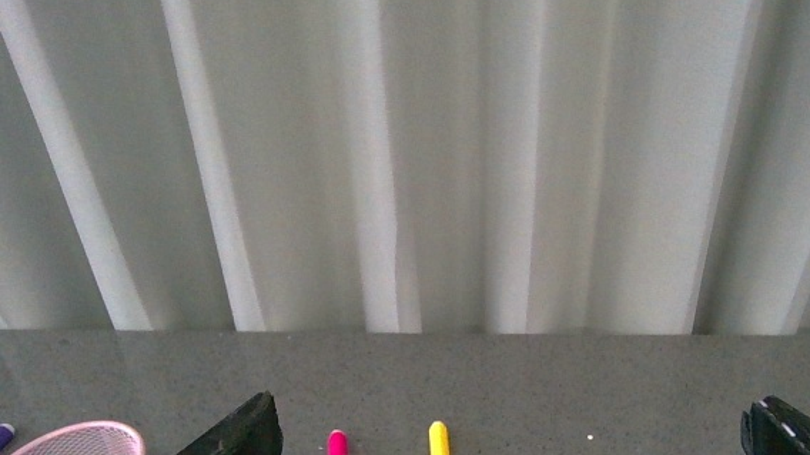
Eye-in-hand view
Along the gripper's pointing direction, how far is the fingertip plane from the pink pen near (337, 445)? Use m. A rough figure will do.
0.27
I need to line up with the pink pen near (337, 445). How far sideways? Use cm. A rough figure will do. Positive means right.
-11
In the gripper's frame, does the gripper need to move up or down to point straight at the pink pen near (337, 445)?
down
